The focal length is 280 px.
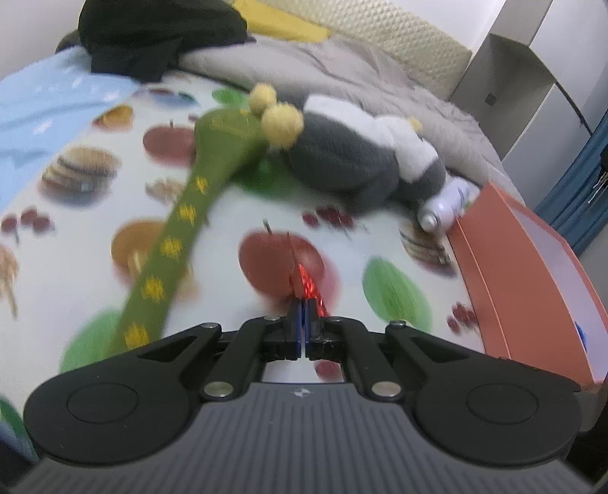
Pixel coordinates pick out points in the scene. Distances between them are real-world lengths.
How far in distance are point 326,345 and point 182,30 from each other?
65.6 centimetres

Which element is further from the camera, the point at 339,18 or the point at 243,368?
the point at 339,18

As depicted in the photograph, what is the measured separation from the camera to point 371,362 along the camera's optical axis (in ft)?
0.238

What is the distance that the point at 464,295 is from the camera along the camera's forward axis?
34.3 cm

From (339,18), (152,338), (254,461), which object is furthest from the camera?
(339,18)

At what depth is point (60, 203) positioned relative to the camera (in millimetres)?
200

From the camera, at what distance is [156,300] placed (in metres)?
0.165

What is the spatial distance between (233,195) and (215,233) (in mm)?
64

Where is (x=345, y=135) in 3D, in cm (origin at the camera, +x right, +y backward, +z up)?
(4.7, -29.9, 11.4)

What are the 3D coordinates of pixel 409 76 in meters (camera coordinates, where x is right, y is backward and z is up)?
(0.728, -1.618, 1.109)

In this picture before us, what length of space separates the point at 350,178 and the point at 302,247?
0.101 m

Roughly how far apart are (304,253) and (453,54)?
2.047 m

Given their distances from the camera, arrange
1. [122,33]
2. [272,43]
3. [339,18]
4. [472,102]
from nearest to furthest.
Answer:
[122,33], [272,43], [339,18], [472,102]

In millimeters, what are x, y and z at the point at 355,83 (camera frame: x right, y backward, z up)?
(142, -684, 420)

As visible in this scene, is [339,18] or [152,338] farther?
[339,18]

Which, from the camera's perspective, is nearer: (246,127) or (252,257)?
(252,257)

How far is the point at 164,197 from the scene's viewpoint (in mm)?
263

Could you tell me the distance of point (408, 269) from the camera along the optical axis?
334 millimetres

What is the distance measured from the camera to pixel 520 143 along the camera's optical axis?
1476 mm

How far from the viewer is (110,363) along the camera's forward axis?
0.197 ft

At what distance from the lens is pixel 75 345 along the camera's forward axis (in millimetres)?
135

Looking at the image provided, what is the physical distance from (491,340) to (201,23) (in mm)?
797

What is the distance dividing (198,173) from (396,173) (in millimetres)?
254
